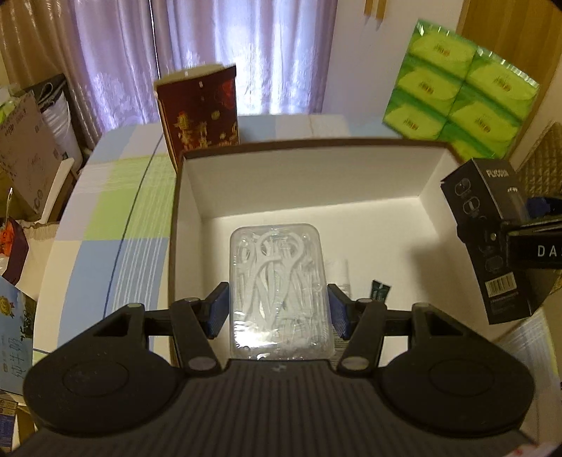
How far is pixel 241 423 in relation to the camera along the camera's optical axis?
41mm

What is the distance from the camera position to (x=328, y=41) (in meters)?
1.026

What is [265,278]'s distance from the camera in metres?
0.133

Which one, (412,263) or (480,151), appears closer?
(412,263)

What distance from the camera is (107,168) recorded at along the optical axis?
393 millimetres

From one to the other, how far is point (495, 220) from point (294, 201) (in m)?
0.250

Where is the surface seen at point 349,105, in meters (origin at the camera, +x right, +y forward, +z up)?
(0.296, 1.016, 0.508)

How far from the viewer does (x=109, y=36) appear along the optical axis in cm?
79.9

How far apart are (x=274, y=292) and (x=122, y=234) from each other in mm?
293

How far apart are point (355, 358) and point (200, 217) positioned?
11.86 inches

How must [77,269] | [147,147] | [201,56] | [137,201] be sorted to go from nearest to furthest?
1. [77,269]
2. [137,201]
3. [147,147]
4. [201,56]

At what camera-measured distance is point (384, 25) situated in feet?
1.982

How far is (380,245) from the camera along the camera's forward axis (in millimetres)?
334

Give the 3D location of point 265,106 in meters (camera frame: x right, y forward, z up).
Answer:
(-0.082, 1.323, 0.643)

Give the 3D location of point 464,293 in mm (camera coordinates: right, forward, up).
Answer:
(259, 292, -97)

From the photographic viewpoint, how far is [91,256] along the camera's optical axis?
0.965 ft

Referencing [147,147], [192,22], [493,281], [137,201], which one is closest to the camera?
[493,281]

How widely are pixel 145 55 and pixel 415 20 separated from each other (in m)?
1.140

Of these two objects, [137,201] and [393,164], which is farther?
[137,201]

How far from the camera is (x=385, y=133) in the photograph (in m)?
0.499

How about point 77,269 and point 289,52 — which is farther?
point 289,52

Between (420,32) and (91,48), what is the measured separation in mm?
1388
